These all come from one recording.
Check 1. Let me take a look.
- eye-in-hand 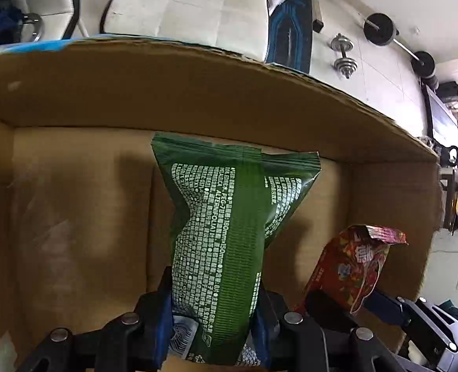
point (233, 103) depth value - 117 mm
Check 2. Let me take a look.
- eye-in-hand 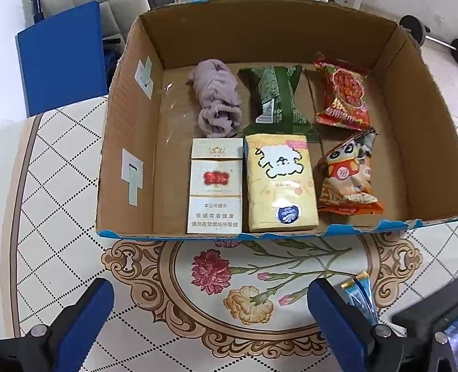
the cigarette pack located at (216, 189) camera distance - 247 mm
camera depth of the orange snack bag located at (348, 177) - 206 mm
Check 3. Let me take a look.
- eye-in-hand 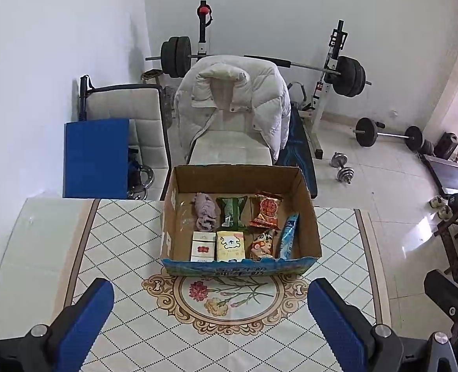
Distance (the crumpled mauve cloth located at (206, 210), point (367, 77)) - 2181 mm
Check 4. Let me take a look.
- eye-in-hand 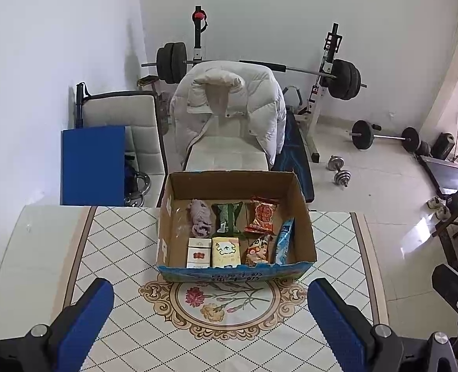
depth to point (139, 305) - 477 mm
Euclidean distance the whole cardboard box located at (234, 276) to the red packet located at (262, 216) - 185 mm
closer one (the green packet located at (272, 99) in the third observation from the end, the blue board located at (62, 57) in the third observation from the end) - the green packet
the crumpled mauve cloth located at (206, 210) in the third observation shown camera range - 584 mm
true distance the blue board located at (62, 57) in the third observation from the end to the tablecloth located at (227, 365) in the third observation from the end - 819 mm
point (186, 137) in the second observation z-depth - 280 mm
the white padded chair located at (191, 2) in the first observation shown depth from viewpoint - 485 mm
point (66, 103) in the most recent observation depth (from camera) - 852 mm
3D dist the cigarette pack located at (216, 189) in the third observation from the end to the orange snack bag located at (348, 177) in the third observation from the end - 133 mm
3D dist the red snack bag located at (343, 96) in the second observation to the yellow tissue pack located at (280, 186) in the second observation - 147 mm
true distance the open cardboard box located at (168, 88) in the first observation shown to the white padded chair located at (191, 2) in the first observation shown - 582 mm
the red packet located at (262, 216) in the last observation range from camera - 614 mm
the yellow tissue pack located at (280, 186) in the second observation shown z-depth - 213 mm
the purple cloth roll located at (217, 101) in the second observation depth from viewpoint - 240 mm
